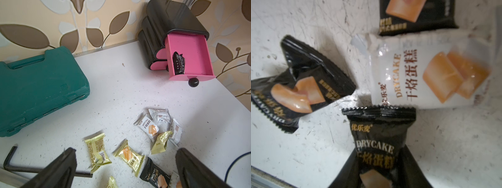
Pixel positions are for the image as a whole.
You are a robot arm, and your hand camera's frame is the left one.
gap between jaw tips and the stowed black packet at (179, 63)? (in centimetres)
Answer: about 32.9 centimetres
